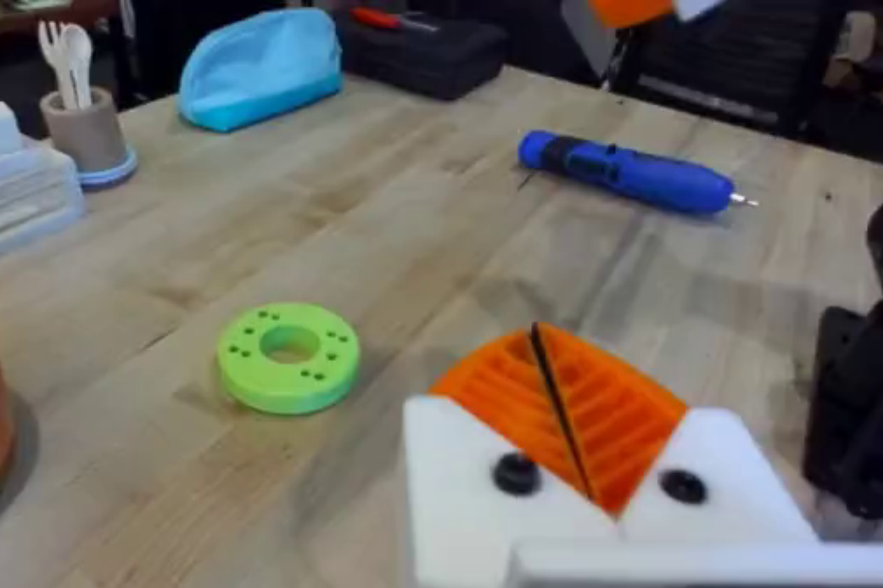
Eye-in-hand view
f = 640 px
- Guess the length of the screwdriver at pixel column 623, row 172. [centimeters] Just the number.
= 24.5
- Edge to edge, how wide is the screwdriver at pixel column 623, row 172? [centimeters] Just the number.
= 4.4
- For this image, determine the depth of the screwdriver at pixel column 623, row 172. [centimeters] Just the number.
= 61.5
